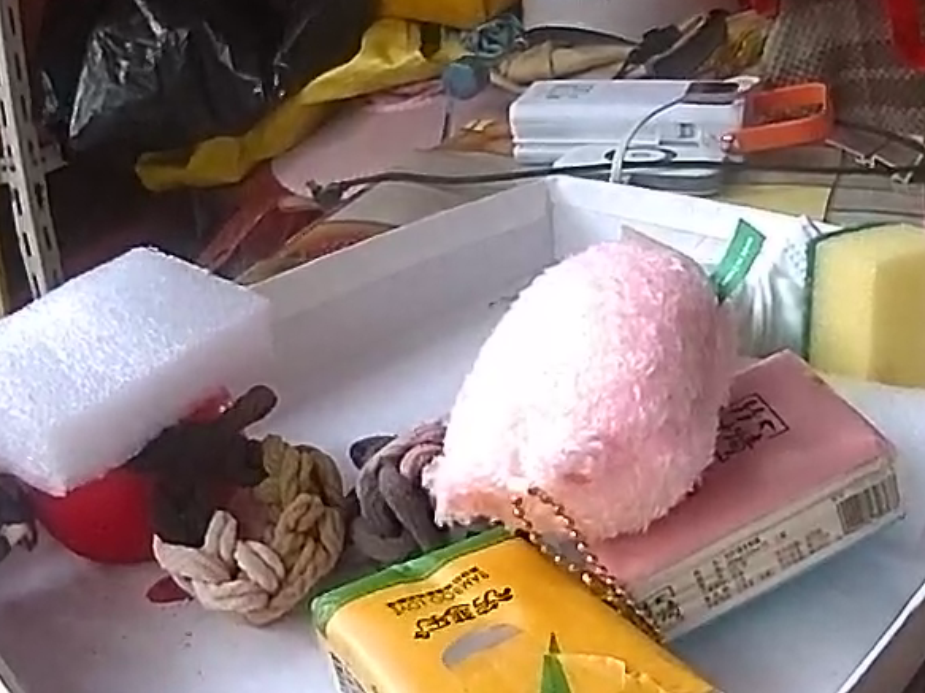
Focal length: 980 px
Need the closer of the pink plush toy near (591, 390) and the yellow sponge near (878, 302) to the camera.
It's the pink plush toy.
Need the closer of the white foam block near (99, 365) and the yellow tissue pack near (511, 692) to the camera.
It's the yellow tissue pack.
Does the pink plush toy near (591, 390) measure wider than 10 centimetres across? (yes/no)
no
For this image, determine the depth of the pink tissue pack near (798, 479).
Somewhere near 206 millimetres.
